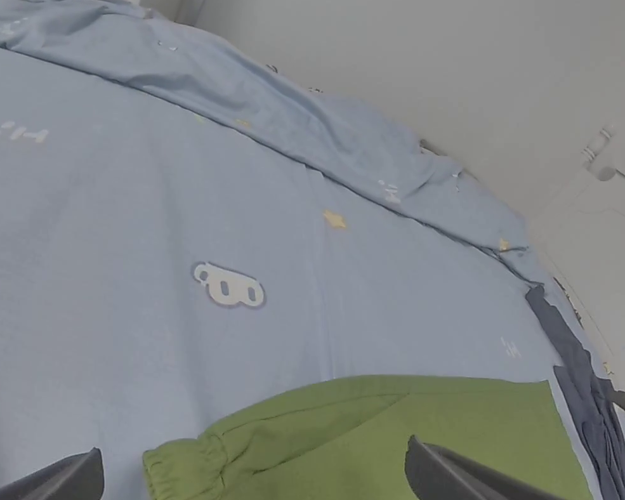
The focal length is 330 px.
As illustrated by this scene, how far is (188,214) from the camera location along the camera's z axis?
0.24 metres

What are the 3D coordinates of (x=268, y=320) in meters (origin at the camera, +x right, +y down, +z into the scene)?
(-0.028, 0.046, 0.210)

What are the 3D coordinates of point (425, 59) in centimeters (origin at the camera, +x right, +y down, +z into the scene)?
(51.7, -84.2, 136.3)

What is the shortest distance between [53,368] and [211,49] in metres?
0.52

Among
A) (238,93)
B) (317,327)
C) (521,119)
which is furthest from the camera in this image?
(521,119)

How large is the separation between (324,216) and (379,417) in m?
0.23

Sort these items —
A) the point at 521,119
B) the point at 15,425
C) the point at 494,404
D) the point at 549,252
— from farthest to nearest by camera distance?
the point at 521,119
the point at 549,252
the point at 494,404
the point at 15,425

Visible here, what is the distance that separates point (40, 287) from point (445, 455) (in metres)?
0.19

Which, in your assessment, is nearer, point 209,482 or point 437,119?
point 209,482

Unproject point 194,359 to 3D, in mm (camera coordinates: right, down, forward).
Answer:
(-62, 57, 160)

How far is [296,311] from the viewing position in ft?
0.76

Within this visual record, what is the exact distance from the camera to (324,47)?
129.2cm

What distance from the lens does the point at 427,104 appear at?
1499mm

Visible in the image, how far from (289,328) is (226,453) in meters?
0.10

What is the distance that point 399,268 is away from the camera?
0.38 m

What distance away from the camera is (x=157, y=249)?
0.20 meters

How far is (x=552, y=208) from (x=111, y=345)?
1494 millimetres

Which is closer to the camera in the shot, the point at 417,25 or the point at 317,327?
the point at 317,327

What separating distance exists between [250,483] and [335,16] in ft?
5.01

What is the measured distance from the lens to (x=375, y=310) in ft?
0.95

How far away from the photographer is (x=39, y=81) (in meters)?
0.27

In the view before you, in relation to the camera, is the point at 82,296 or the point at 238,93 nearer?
the point at 82,296

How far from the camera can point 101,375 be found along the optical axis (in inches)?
4.91
